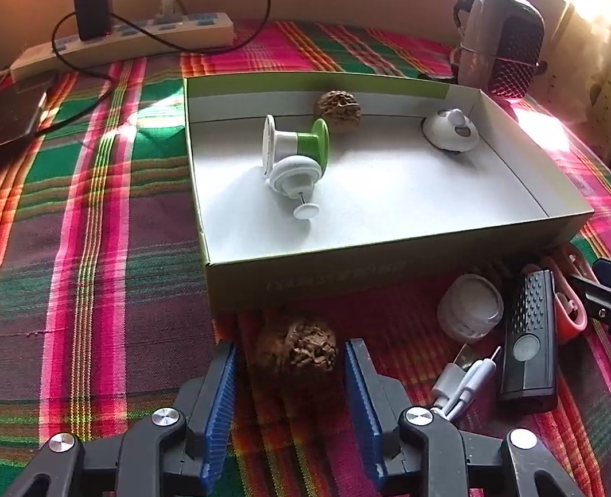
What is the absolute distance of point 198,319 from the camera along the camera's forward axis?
0.437ft

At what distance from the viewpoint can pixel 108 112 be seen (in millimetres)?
224

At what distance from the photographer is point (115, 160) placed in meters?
0.186

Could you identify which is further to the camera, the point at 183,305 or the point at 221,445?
the point at 183,305

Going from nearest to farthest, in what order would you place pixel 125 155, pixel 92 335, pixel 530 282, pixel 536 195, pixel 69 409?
pixel 69 409
pixel 92 335
pixel 530 282
pixel 125 155
pixel 536 195

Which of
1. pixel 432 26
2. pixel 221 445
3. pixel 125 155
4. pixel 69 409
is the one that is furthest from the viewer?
pixel 432 26

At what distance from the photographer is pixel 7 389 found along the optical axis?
0.096 m

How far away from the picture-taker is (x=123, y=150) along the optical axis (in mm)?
192

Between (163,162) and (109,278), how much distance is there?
0.270 feet

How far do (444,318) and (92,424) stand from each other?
14.6 cm

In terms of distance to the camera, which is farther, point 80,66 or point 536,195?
point 80,66

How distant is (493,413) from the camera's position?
12.3 cm

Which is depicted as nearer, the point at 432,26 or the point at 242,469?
the point at 242,469

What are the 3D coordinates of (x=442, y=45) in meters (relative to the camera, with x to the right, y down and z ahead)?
(0.235, -0.345, 0.498)

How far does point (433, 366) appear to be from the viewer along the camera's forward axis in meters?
0.134

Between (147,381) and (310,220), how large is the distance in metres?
0.105

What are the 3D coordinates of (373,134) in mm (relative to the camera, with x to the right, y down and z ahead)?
(48, -80, 236)

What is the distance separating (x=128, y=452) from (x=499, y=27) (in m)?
0.396

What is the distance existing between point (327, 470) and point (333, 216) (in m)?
0.118

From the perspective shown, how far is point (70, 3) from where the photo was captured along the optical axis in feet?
0.995

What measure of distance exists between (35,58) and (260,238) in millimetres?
340

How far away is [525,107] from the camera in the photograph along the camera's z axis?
0.382 meters

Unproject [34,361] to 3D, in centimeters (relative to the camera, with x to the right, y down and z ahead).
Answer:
(-11.0, 4.5, 10.7)
